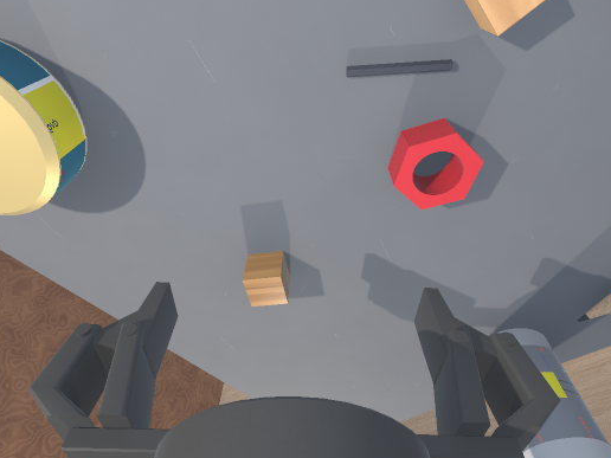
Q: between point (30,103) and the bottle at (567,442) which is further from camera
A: the bottle at (567,442)
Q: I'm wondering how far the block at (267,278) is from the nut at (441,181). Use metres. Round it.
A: about 0.12 m
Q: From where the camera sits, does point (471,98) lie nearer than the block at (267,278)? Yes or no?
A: yes
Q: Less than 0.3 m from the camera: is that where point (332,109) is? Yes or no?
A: yes
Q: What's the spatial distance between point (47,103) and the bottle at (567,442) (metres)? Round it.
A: about 0.33 m
